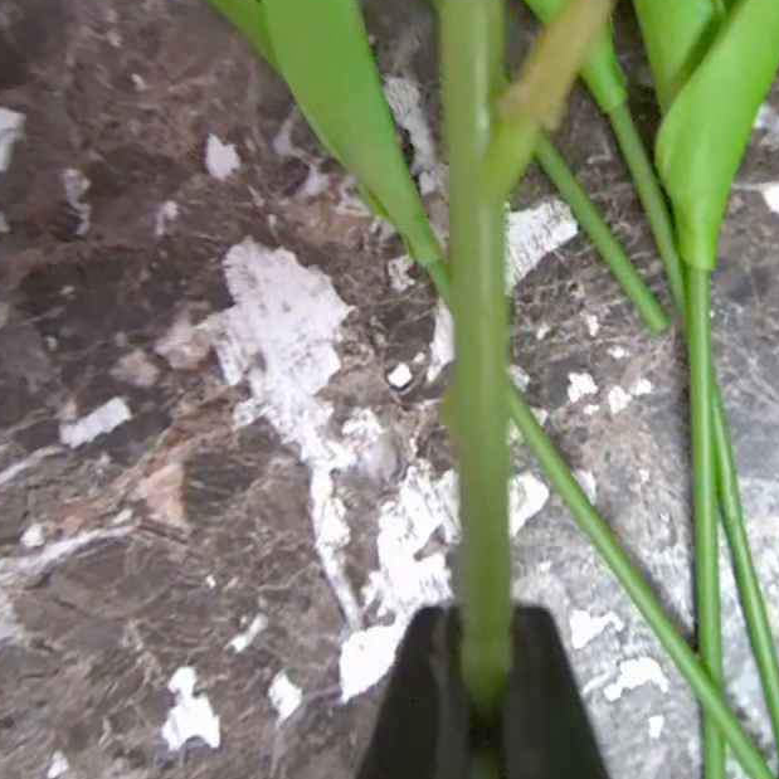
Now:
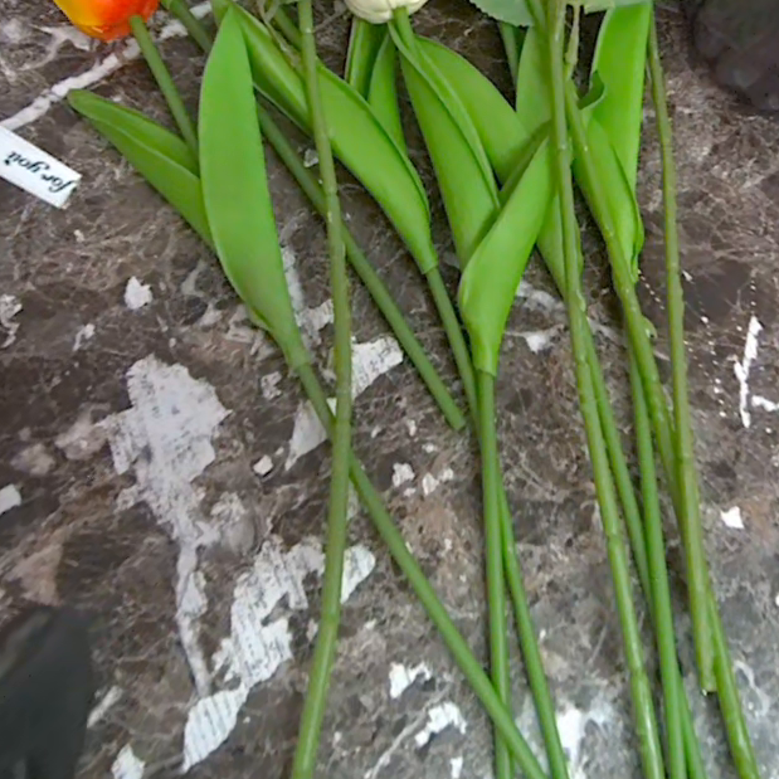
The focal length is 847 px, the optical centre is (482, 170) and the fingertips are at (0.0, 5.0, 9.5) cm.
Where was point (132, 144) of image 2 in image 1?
out of view
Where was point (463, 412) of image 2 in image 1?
[664, 305]
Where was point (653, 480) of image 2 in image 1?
out of view
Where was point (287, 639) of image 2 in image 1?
[445, 576]
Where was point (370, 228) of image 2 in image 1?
[524, 38]
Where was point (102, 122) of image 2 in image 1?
out of view
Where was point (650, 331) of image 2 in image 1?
out of view
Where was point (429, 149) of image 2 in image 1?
out of view
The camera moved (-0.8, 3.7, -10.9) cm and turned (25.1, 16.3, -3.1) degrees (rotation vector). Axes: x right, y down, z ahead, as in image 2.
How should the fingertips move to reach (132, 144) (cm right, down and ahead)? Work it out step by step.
Match in image 1: out of view, so can't triangulate
Depth ≈ 28.0 cm
Right of the camera = (x - centre x) · depth / focal length = (132 - 482) · 28.0 / 847 = -11.6 cm
Down from the camera = (y - centre y) · depth / focal length = (144 - 170) · 28.0 / 847 = -0.9 cm
From the fingertips = (right, down, depth) - fingertips = (-11.6, -0.9, 28.0) - (0.0, 5.0, 9.5) = (-11.6, -5.9, 18.5) cm
Would closing now pinch that exact spot? no
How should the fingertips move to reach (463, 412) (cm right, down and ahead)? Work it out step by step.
Match in image 1: (664, 305)
Lens distortion: small
With the camera's turn undone = (664, 305) rotated by (-25.1, -16.3, 3.1) degrees = (407, 744)
Shift in y = 744 - 412 = 332 px
Pixels from centre = 744 - 170 = 574 px
Depth = (focal length · move down - pixels from centre · move ahead) / shift = (847 · 3.7 - 574 · (-10.9)) / 332 = (3133.9 - (-6256.6)) / 332 = 9390.5 / 332 = 28.3 cm
Right of the camera ≈ -0.6 cm
Down from the camera ≈ 7.6 cm
From the fingertips = (right, down, depth) - fingertips = (-0.6, 7.6, 28.3) - (0.0, 5.0, 9.5) = (-0.6, 2.6, 18.8) cm
Would closing now pinch that exact spot? no
